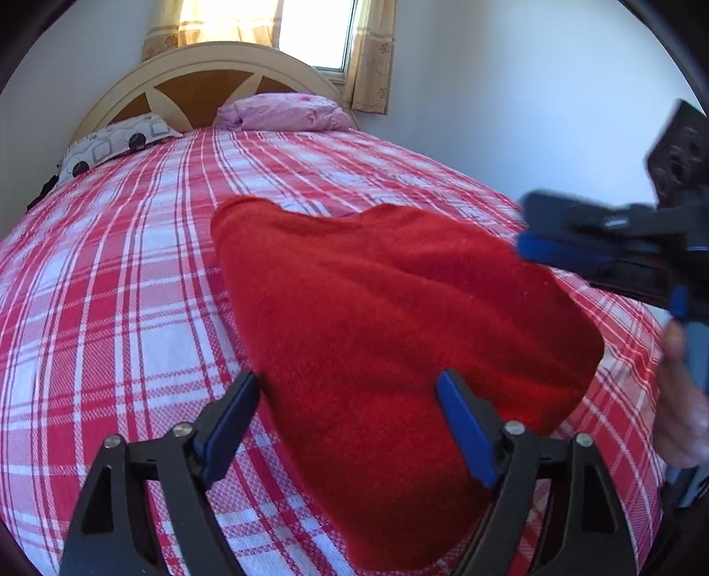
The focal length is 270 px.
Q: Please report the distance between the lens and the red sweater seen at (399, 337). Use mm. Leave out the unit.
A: 123
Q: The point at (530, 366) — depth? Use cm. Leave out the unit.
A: 11.5
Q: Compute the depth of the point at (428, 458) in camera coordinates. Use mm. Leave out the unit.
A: 84
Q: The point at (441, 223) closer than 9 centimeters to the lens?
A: no
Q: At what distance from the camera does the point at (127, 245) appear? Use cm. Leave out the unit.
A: 23.4
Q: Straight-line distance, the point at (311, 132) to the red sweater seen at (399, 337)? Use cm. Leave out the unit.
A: 115.2
